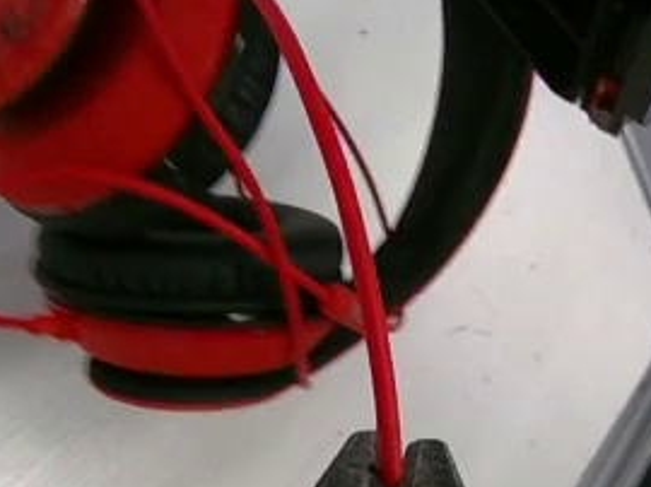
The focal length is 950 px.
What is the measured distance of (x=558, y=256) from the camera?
1.939ft

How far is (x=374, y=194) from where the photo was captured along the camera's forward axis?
18.14 inches

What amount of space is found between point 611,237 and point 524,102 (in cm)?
33.2

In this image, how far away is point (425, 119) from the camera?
52.1 centimetres

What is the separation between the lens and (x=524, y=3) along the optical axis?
30.4 cm

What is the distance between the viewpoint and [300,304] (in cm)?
26.0

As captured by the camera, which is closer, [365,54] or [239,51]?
[239,51]

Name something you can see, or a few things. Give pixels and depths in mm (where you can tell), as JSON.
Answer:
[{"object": "thin red cord", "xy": [367, 283]}, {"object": "ear cups", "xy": [107, 54], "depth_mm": 229}]

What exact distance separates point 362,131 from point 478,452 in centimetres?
18.5

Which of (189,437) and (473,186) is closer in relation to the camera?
(473,186)

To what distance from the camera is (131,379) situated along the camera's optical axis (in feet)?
0.914

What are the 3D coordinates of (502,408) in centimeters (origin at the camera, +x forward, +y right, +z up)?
(53.2, 10.2, -9.5)

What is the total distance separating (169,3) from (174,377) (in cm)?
10.4

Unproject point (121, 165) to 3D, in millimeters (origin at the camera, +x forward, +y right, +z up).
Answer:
(232, -47, 18)

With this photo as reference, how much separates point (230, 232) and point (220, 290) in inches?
0.64

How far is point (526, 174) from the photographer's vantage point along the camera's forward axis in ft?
1.900

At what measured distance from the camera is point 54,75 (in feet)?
0.761

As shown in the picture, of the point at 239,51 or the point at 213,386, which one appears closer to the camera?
the point at 239,51
